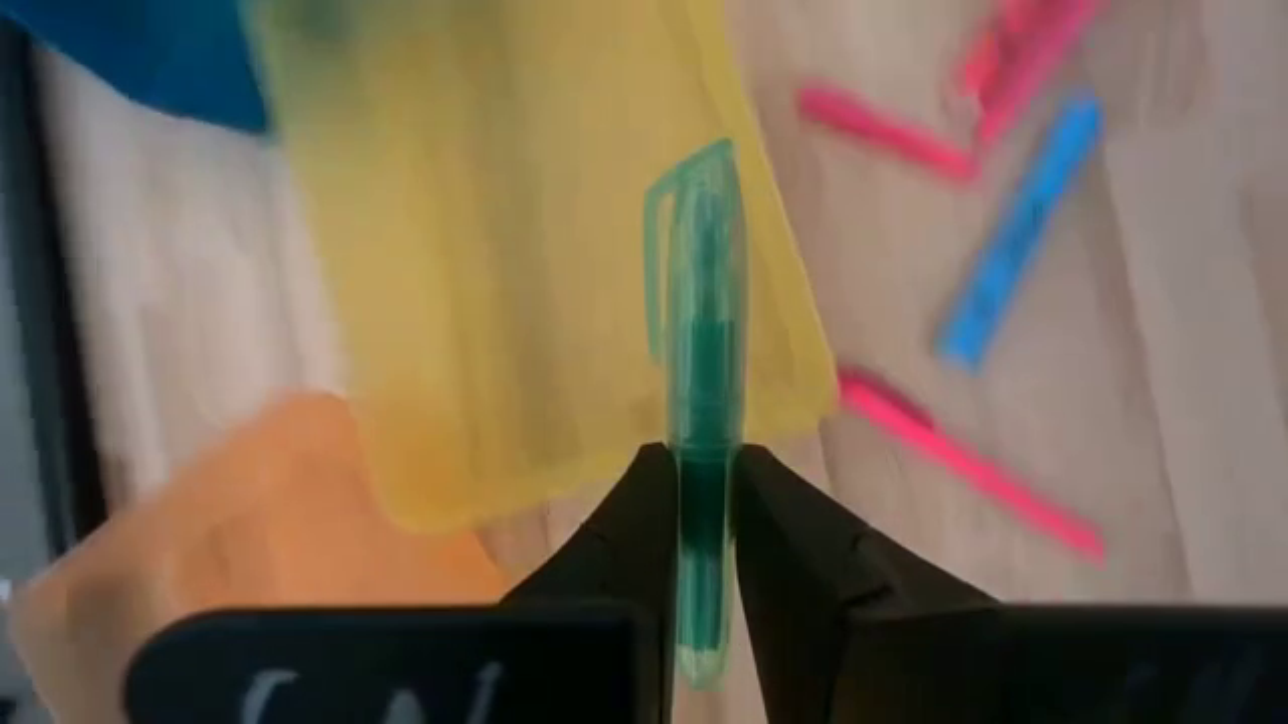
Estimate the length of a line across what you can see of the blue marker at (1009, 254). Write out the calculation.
True size ≈ 12.2 cm
Opposite edges: (954, 360), (1092, 96)
Size in pixels = √((1092 - 954)² + (360 - 96)²) = 298 px
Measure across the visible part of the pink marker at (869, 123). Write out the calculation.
True size ≈ 8.6 cm
Opposite edges: (799, 92), (977, 171)
Size in pixels = √((977 - 799)² + (171 - 92)²) = 195 px
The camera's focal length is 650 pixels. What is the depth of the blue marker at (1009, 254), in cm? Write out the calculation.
Depth = focal length × true size / size in pixels = 650 × 12.2 / 298 = 26.6 cm
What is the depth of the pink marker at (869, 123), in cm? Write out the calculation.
Depth = focal length × true size / size in pixels = 650 × 8.6 / 195 = 28.7 cm
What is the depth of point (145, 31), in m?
0.360
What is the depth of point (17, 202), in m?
0.358
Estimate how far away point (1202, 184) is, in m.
0.272
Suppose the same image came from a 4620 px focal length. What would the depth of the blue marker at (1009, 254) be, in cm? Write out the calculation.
Depth = focal length × true size / size in pixels = 4620 × 12.2 / 298 = 189.1 cm
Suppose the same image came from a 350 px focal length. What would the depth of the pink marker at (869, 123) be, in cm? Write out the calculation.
Depth = focal length × true size / size in pixels = 350 × 8.6 / 195 = 15.4 cm
